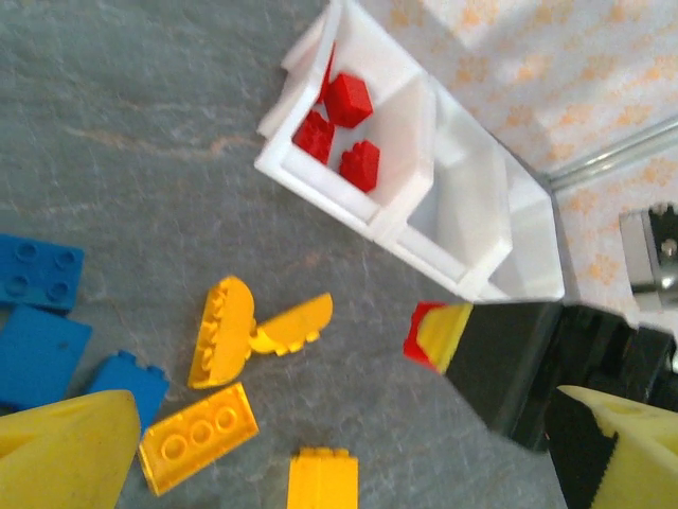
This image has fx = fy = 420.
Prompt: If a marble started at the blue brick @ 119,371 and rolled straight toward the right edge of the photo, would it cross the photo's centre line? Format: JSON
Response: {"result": "yes"}

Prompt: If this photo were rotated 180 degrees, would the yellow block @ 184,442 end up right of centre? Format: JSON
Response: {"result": "yes"}

